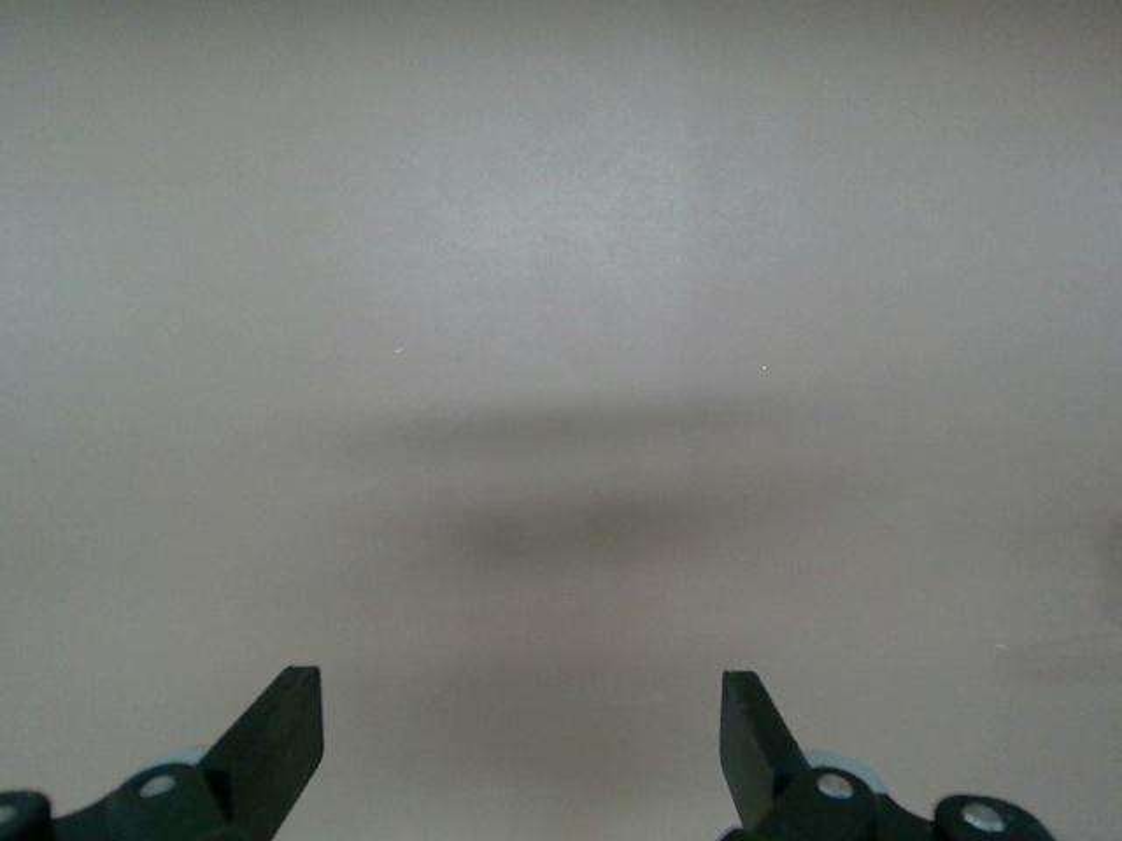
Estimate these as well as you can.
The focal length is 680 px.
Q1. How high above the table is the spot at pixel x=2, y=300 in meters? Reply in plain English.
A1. Its height is 0.000 m.

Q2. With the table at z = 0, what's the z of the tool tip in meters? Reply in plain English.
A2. The drop is 0.363 m.

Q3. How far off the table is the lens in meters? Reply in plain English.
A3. It's 0.512 m up.

